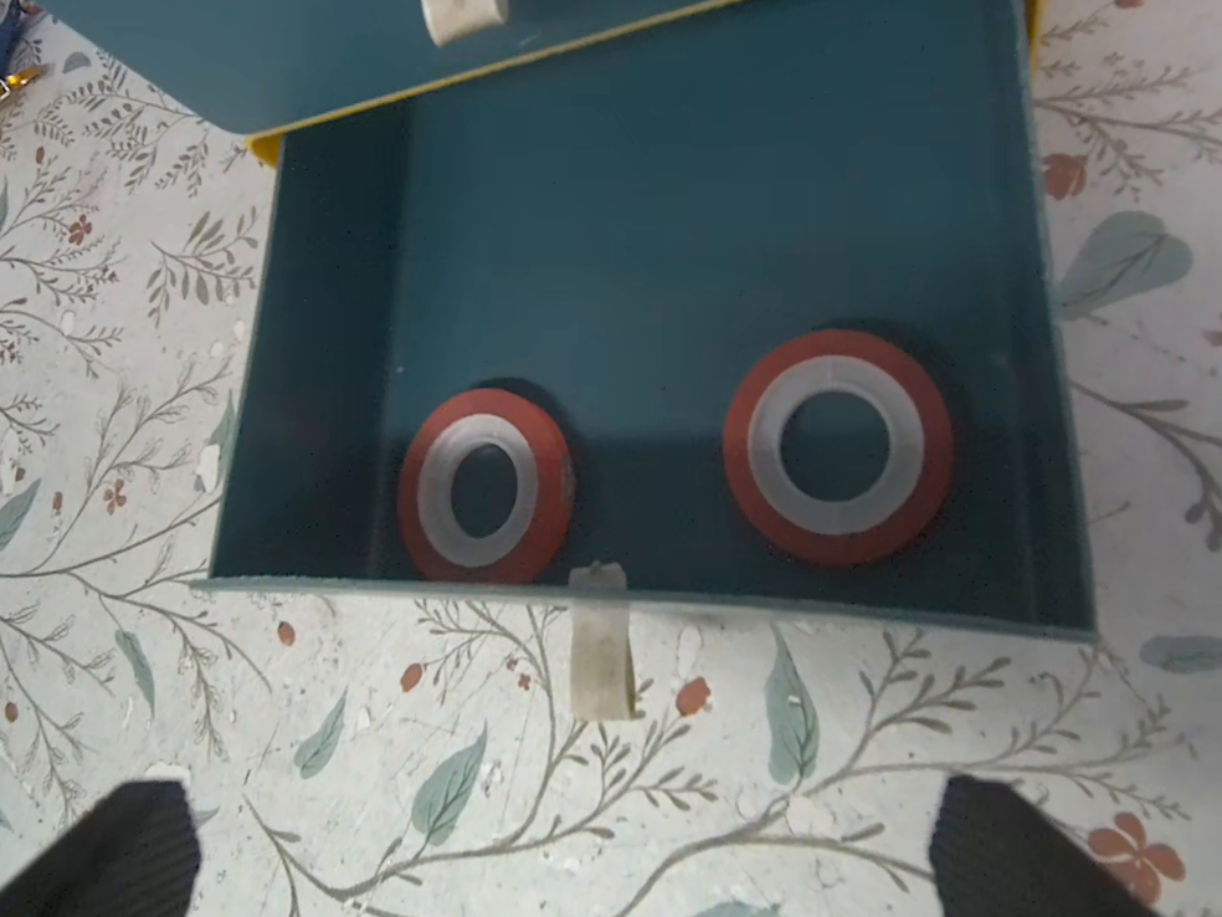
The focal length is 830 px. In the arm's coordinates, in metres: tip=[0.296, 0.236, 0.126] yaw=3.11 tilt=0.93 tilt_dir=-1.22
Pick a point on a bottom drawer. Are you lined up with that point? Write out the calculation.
Bottom drawer: pixel (575, 231)
Going straight down, the gripper lands at: (789, 774)
Error right in the picture: about -0.053 m
Error up in the picture: about 0.142 m
Picture right, in the arm's axes = (cos(yaw), sin(yaw)) = (cos(3.11), sin(3.11)) = (-1.000, 0.032)
Picture up, in the arm's axes = (-sin(yaw), cos(yaw)) = (-0.032, -1.000)
Move = error right * picture right + error up * picture up = -0.053 * (-1.000, 0.032) + 0.142 * (-0.032, -1.000) = (0.048, -0.144) m
Target = tip + move = (0.296, 0.236) + (0.048, -0.144) = (0.344, 0.092) m
Distance to move = sqrt(0.048^2 + (-0.144)^2) = 0.152 m
Lined up (within 0.02 m)? 0.152 >= 0.02, so no
